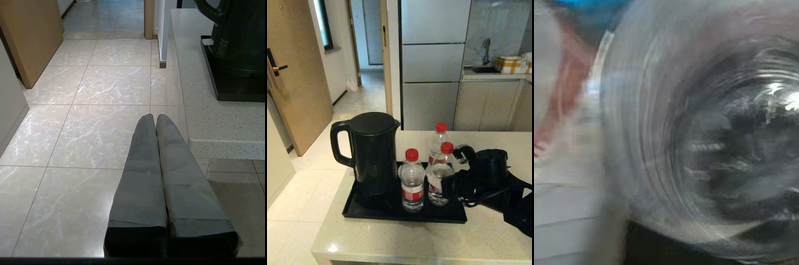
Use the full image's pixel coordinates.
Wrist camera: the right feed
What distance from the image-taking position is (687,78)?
0.108m

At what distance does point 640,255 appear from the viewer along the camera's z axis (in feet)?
0.674

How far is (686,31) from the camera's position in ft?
0.346

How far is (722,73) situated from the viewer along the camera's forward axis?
0.360ft
